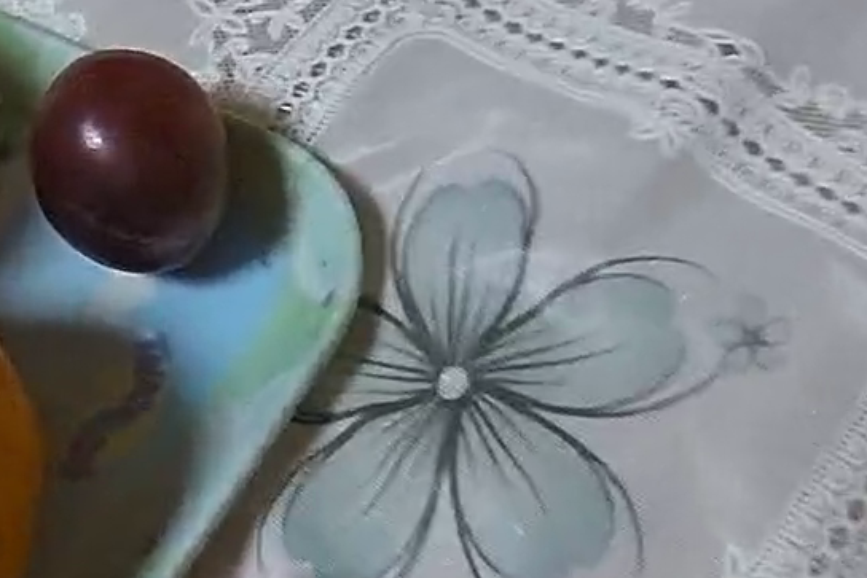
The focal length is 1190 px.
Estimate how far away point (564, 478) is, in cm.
17.9
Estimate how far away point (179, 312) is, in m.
0.208
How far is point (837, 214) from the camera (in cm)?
18.3
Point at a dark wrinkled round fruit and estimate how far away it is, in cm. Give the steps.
Location: (126, 147)
Edges: (127, 50), (127, 269)
Size in pixels = 269 - 50 = 219 px
Real size ≈ 3.7 cm
Distance = focal length · real size / size in pixels = 1190 · 3.7 / 219 = 20.1 cm
